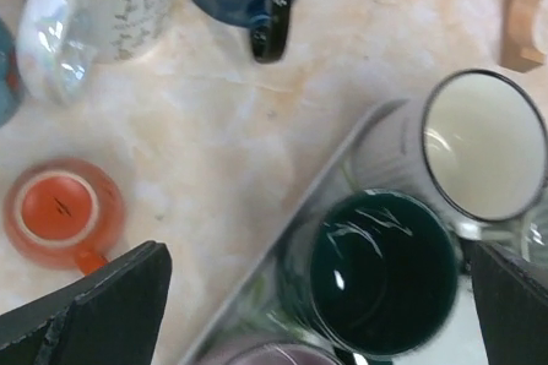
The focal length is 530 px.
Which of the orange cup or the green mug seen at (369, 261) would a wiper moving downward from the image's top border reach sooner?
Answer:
the orange cup
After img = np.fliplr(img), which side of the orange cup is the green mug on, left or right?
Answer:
left
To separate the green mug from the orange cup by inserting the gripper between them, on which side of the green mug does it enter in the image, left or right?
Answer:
left
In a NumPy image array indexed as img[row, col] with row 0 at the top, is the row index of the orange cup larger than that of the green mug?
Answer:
no
